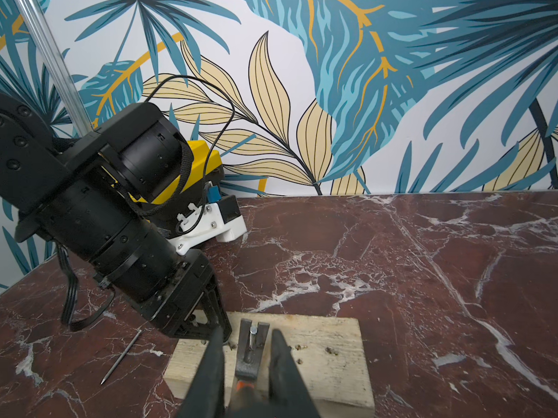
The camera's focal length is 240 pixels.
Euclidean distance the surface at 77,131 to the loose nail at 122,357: 654 mm
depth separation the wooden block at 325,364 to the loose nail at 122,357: 55 mm
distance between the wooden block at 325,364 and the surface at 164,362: 198 mm
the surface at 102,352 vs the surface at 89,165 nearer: the surface at 89,165
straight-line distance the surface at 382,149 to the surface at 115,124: 532 mm
